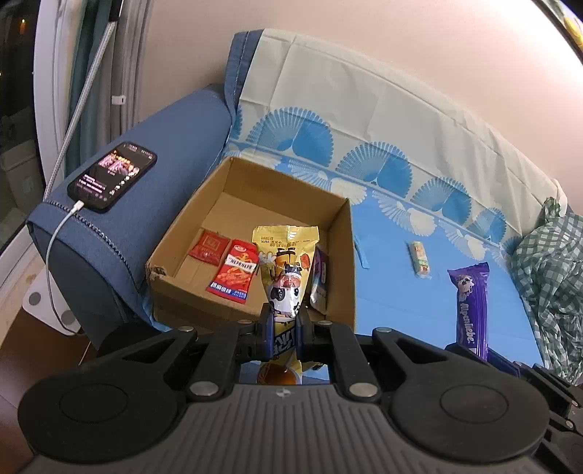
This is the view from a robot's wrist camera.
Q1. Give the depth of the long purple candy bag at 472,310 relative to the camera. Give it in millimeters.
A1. About 156 millimeters from the camera.

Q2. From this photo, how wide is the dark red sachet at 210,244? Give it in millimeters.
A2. 52 millimeters wide.

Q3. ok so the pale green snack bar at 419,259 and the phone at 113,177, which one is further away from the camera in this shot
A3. It would be the pale green snack bar.

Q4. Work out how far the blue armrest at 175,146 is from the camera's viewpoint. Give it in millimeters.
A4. 468 millimeters from the camera.

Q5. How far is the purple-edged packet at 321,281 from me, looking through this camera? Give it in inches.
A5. It's 19.2 inches away.

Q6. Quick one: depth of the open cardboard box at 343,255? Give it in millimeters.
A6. 482 millimeters or so.

